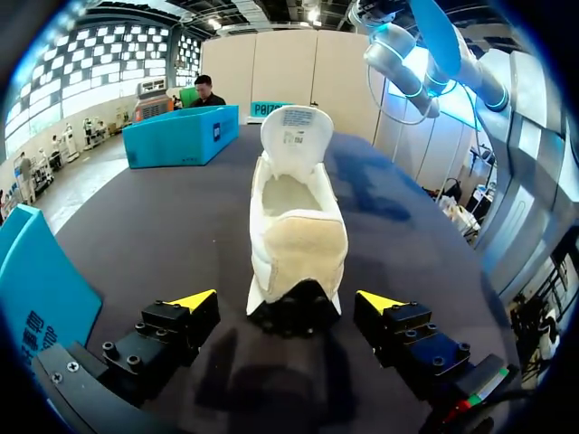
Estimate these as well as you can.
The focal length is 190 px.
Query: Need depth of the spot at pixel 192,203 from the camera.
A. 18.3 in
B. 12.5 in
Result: B.
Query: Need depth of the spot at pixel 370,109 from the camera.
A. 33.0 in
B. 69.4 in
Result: B.
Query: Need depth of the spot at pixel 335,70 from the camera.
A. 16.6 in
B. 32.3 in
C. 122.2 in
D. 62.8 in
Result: D.
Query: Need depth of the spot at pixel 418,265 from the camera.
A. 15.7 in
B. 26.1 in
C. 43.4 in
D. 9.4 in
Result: D.
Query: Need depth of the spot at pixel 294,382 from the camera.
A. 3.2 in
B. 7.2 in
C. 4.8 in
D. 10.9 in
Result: C.
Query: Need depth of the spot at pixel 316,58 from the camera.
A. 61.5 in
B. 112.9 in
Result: A.
